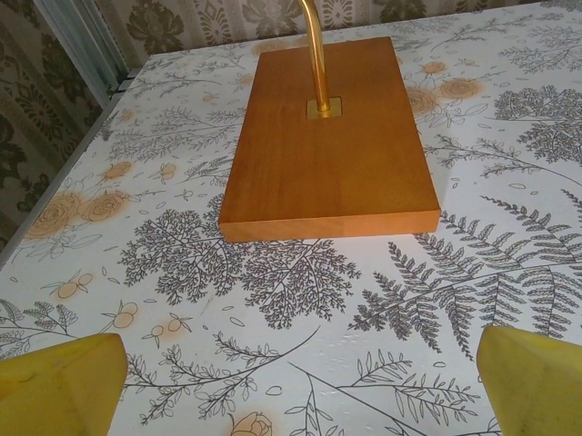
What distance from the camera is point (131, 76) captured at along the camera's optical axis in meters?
0.44

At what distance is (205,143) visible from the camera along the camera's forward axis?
283 mm

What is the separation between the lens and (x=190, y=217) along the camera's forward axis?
0.760ft

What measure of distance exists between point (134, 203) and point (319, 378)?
6.96 inches

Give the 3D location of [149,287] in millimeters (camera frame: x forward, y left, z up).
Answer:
(200, 82, -39)

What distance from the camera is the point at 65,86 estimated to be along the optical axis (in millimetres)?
394

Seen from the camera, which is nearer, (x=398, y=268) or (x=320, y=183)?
(x=398, y=268)

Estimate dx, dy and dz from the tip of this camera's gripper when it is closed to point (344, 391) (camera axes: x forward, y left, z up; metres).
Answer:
(0.056, -0.019, -0.039)

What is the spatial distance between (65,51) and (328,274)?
410 mm

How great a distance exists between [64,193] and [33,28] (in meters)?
0.21

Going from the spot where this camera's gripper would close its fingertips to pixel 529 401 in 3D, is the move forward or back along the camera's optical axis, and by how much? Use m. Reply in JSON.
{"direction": "back", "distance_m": 0.020}

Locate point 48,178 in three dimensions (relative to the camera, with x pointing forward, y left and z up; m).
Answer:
(0.364, 0.254, 0.042)

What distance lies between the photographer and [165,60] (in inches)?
15.97

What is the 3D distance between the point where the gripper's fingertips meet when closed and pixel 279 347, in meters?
0.08

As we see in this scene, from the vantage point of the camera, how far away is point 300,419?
14.5 centimetres

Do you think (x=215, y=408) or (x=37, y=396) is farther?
(x=215, y=408)

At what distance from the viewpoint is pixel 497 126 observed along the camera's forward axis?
0.24 meters

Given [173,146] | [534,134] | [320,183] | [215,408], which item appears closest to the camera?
[215,408]

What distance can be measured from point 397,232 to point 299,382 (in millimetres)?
94

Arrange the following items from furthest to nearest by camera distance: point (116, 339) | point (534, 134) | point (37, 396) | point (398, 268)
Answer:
point (534, 134) > point (398, 268) > point (116, 339) > point (37, 396)

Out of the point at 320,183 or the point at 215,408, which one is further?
the point at 320,183

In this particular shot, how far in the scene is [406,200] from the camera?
0.621 ft

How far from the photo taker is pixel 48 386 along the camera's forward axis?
0.07 m

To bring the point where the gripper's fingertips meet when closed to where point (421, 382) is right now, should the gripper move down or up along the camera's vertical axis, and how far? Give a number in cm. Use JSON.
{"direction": "down", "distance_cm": 3.4}

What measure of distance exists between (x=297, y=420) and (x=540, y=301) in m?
0.12

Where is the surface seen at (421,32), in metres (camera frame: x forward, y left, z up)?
(0.350, -0.127, 0.186)

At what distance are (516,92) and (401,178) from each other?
143mm
